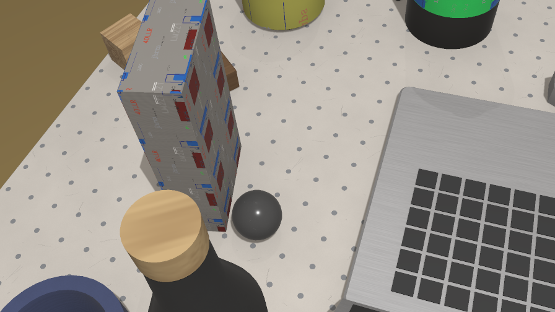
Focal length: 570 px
The spot at (387, 280) is farther from the camera than the box at (184, 105) by eight centimetres.
The depth of the ball at (256, 215) is forty-three centimetres.
Looking through the camera, the spot at (12, 65) is about one hundred eighty-seven centimetres away.
The spot at (115, 59) sits fifty-eight centimetres from the camera.
Taking depth into account, the box at (184, 105) and the spot at (464, 235) are twenty-four centimetres apart.
The spot at (251, 23) sits sixty-one centimetres from the camera.
